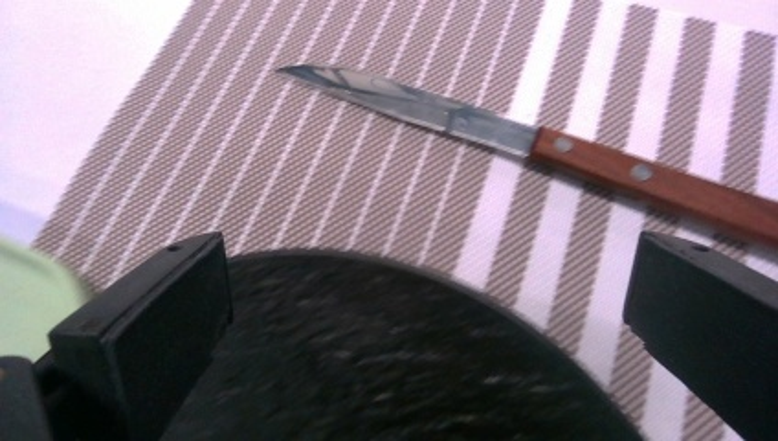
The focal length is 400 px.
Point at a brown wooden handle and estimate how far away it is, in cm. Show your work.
Pixel: (738, 214)
Opposite edges: (652, 204), (664, 167)
Size in the image = √((664 − 652)² + (204 − 167)²) = 39 px
Physical size ≈ 1.3 cm
Depth = focal length × physical size / size in the image = 400 × 1.3 / 39 = 13.3 cm
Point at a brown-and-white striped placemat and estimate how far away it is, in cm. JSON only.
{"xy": [233, 153], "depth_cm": 15.4}
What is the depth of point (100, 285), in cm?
14.0
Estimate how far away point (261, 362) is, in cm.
11.7
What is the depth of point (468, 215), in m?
0.14
